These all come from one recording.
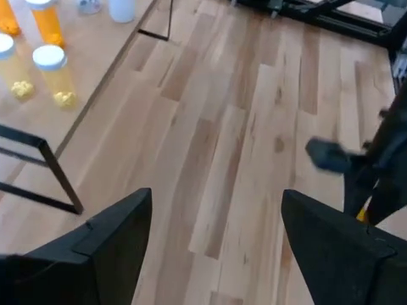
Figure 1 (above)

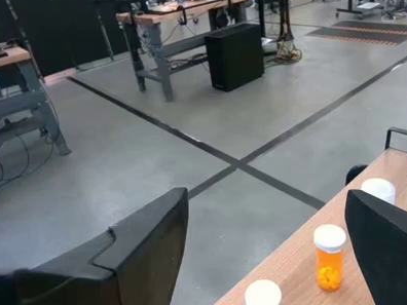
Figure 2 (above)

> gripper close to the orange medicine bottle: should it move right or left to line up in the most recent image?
right
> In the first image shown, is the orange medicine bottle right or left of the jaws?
left
